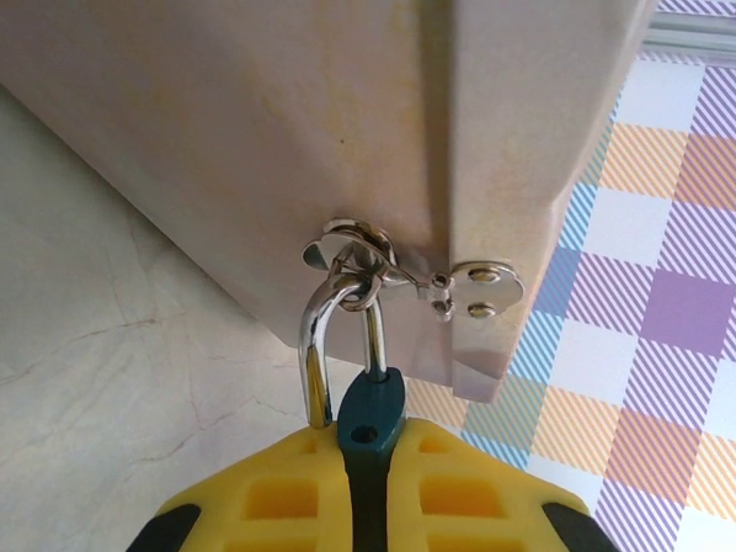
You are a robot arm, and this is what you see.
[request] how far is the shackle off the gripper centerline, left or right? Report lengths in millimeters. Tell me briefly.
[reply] Just about 5 mm to the left.
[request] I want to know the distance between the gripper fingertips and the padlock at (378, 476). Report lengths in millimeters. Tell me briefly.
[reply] 17 mm, roughly.
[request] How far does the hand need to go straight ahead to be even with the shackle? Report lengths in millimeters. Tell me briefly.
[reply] 9 mm or so.
